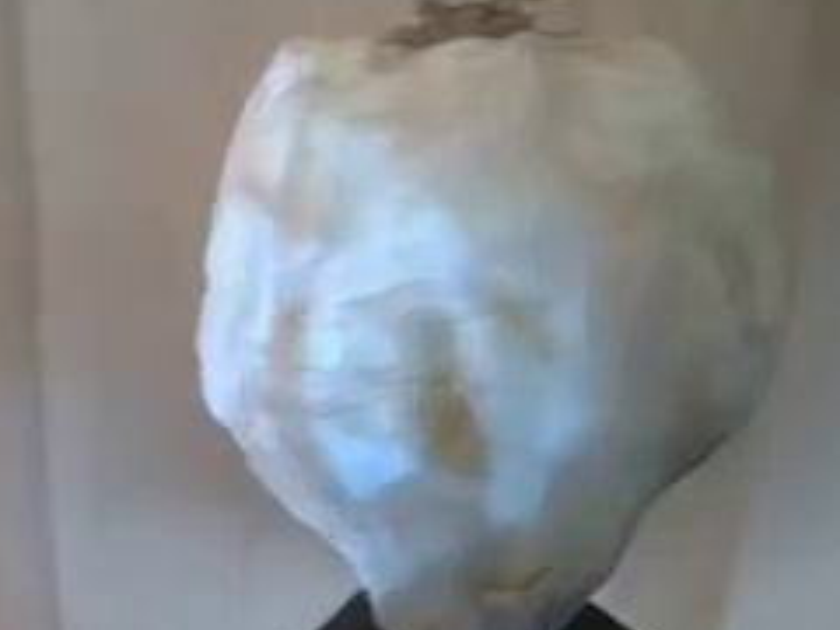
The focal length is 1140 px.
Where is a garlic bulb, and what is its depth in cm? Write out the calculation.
Position in the image: (477, 302)
Edge pixels: (222, 181), (700, 460)
Apparent size = sqrt((700 - 222)^2 + (460 - 181)^2) = 553 px
Actual size: about 4.3 cm
Depth = focal length * actual size / apparent size = 1140 * 4.3 / 553 = 8.9 cm
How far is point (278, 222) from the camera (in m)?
0.09
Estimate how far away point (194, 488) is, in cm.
11.8
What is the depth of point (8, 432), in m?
0.11
